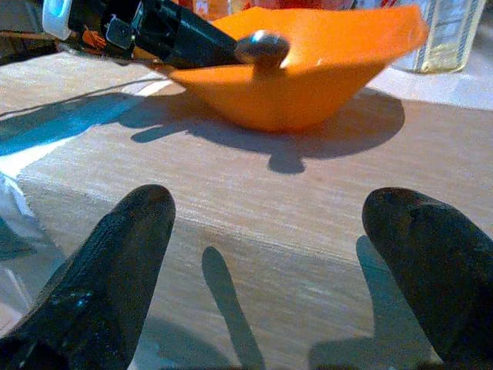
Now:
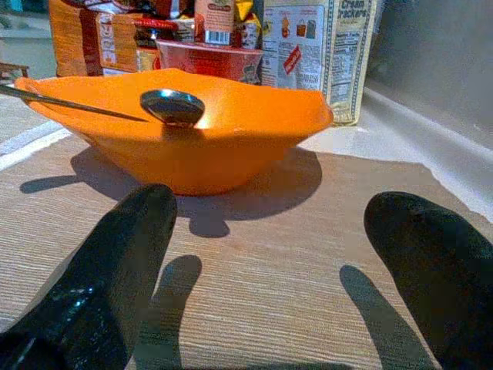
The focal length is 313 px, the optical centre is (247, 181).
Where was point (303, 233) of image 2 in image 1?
[384, 174]
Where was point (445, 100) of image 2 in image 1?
out of view
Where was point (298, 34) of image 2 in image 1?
out of view
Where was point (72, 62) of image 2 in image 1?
hidden
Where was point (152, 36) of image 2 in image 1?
out of view
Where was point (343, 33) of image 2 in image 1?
out of view
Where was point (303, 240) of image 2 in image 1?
[383, 179]
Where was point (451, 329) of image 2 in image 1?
on the gripper
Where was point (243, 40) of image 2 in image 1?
out of view
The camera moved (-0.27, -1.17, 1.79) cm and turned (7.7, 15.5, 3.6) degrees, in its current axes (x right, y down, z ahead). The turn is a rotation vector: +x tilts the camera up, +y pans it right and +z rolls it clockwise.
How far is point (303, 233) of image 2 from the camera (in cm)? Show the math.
Match in image 1: (384, 174)
Lens distortion: small
Corrected for the turn = (384, 174) rotated by (-7.7, -15.5, -3.6) degrees = (293, 210)
Shift in y = 210 − 233 = -23 px
Pixels from centre = 210 − 181 = 29 px
Depth = (focal length × move down − pixels from centre × move ahead) ÷ shift = (313 × (-1.17) − 29 × 1.79) ÷ (-23) = (-366.21 − 51.91) ÷ (-23) = -418.12 ÷ (-23) = 18.2 cm
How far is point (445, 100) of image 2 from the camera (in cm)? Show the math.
Match in image 1: out of view, so can't triangulate
Estimated depth ≈ 33.1 cm
